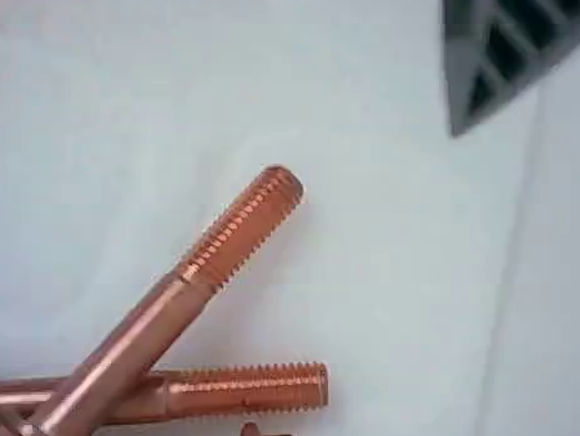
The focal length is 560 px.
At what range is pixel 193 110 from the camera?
237 mm

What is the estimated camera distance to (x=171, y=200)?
0.785ft

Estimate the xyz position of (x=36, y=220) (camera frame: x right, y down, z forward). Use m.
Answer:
(-0.109, 0.001, 0.238)

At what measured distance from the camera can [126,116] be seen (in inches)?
9.28

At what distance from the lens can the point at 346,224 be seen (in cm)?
24.3

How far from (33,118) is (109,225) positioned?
55 millimetres

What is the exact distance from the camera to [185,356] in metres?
0.246

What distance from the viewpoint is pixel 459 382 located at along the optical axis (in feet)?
0.819

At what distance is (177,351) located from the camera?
24.6cm

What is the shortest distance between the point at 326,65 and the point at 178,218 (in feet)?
0.290

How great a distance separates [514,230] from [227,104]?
5.18 inches

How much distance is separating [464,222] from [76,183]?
6.53 inches

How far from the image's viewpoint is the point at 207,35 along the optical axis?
0.768 feet

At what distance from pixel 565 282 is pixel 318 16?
152mm

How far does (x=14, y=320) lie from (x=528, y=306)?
0.223 m

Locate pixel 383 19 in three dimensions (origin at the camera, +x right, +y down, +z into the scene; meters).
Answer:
(0.038, -0.080, 0.237)

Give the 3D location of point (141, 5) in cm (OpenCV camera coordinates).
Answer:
(-6.1, -8.7, 23.2)

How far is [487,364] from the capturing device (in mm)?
249
